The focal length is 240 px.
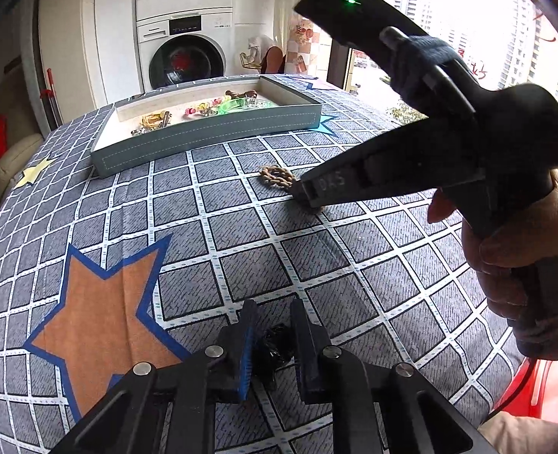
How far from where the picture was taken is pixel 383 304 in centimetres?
13.7

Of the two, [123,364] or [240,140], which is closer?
[123,364]

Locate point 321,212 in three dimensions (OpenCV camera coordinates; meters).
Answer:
(0.034, -0.012, 0.187)

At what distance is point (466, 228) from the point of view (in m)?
0.085

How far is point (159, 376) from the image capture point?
0.207ft

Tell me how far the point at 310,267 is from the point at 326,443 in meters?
0.108

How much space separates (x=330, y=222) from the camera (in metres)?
0.180

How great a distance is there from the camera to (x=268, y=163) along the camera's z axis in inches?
9.06

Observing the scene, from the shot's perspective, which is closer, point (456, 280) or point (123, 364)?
point (123, 364)

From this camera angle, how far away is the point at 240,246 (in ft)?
0.520

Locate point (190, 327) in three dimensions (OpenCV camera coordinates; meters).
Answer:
(-0.050, 0.056, 0.117)

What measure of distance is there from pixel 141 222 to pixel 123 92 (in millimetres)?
1547

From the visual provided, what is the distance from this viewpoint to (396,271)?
155 mm

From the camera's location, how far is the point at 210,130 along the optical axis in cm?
24.2

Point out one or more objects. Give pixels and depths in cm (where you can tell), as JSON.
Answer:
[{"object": "small black hair clip", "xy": [274, 347], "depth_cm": 10.6}, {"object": "washing machine", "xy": [185, 56], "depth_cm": 103.6}, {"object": "bracelet", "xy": [276, 174]}]

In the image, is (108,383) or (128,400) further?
(108,383)

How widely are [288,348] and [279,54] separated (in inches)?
56.77

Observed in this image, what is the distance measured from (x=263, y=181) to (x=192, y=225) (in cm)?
7.6
